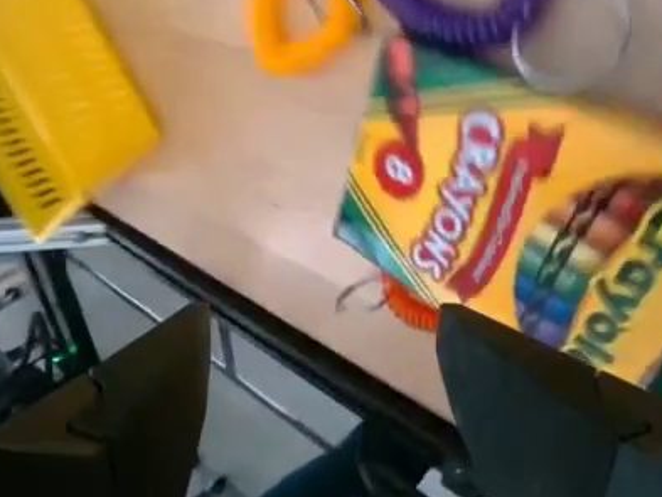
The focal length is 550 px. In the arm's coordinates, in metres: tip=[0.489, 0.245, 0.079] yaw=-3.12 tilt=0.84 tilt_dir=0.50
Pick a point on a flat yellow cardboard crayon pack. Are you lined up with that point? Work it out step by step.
Flat yellow cardboard crayon pack: at (551, 238)
Going straight down, the gripper lands at: (490, 193)
Error right in the image ≈ 0.018 m
Error up in the image ≈ -0.003 m
Image right, in the arm's axes = (cos(yaw), sin(yaw)) = (cos(-3.12), sin(-3.12)) = (-1.000, -0.022)
Image up, in the arm's axes = (-sin(yaw), cos(yaw)) = (0.022, -1.000)
Move = error right × image right + error up × image up = 0.018 × (-1.000, -0.022) + (-0.003) × (0.022, -1.000) = (-0.018, 0.003) m
New position = tip + move = (0.489, 0.245) + (-0.018, 0.003) = (0.471, 0.248) m
Distance to move = √((-0.018)² + 0.003²) = 0.018 m
Lined up (within 0.02 m)? 0.018 < 0.02, so yes
